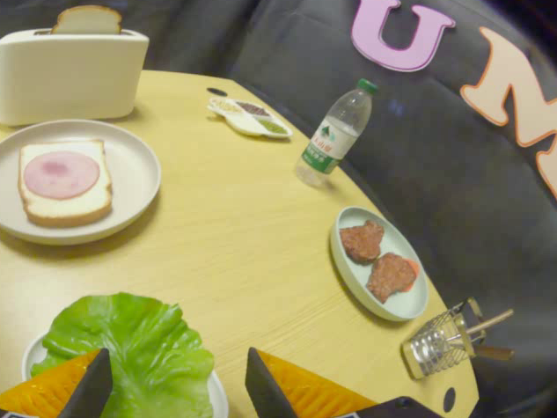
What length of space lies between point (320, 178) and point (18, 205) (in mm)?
428

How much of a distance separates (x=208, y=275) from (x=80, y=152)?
0.209m

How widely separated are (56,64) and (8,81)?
0.220 feet

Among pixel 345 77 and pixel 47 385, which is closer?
pixel 47 385

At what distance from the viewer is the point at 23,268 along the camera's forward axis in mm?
162

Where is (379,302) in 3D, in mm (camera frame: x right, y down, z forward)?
(137, 127, 338)

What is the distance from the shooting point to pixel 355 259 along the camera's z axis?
0.386 meters

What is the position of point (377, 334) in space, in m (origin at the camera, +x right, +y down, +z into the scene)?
(0.135, 0.167, 0.314)

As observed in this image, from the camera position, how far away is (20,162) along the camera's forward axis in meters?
0.204

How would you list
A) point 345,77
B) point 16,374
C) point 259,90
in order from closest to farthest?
1. point 16,374
2. point 345,77
3. point 259,90

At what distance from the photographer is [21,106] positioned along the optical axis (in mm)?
237

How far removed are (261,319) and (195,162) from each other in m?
0.254

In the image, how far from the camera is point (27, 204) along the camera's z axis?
0.593 feet

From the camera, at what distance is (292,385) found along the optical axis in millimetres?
99

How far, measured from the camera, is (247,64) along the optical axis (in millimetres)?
826

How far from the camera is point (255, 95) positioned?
2.747ft

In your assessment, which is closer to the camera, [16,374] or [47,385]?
[47,385]

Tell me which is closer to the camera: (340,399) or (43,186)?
(340,399)

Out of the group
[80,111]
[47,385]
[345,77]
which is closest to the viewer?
[47,385]

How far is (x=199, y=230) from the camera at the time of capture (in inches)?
11.61

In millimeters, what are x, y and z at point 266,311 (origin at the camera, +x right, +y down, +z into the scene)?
(-8, 112, 261)

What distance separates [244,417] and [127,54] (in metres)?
0.473

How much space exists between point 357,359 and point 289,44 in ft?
2.788
